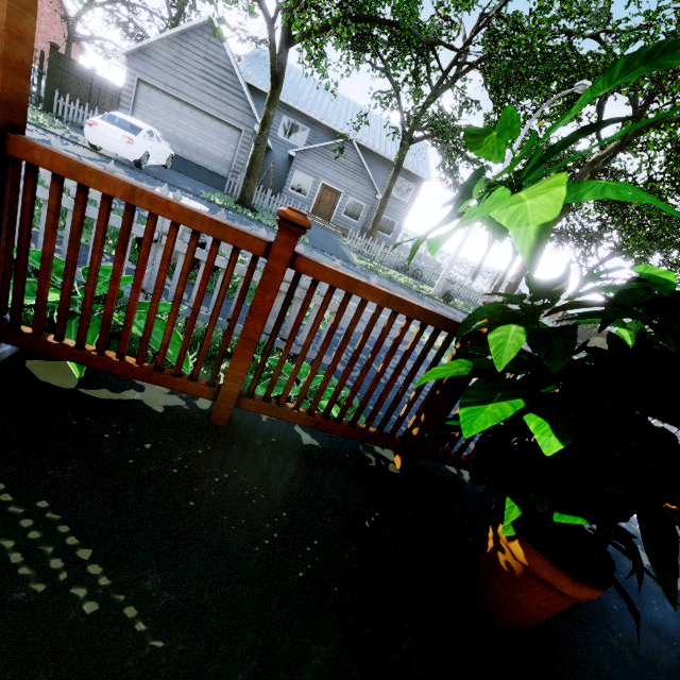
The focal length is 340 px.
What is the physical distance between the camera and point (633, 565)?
45.4 inches

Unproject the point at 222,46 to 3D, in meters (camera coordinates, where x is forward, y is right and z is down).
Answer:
(15.84, -5.47, -13.68)

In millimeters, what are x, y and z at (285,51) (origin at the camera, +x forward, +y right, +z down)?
(12578, -2024, -10672)

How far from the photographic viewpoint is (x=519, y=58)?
1316cm

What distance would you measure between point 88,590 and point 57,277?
5.76 ft

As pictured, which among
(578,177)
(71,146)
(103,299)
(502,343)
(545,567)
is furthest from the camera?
(578,177)

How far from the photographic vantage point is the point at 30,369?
4.98ft

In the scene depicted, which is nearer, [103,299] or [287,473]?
[287,473]

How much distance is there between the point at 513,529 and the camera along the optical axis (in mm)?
1227

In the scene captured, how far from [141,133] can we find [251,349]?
14.5 m

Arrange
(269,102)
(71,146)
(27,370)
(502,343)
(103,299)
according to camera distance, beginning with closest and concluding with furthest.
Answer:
(502,343)
(27,370)
(103,299)
(71,146)
(269,102)

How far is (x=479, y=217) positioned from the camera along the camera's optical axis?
35.5 inches

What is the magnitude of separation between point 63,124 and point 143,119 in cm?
420

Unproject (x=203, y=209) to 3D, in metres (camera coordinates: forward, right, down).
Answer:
(4.46, -1.79, -1.71)

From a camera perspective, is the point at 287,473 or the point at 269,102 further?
the point at 269,102

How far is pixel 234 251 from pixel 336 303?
204 cm

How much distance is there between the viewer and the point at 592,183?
46.8 inches

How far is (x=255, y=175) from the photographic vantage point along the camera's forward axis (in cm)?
1409

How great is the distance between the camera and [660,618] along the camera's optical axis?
182cm

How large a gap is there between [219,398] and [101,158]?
44.1 ft

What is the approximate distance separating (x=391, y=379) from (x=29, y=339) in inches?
64.2

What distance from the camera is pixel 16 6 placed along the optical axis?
1037 millimetres

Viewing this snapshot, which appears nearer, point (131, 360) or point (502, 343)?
point (502, 343)
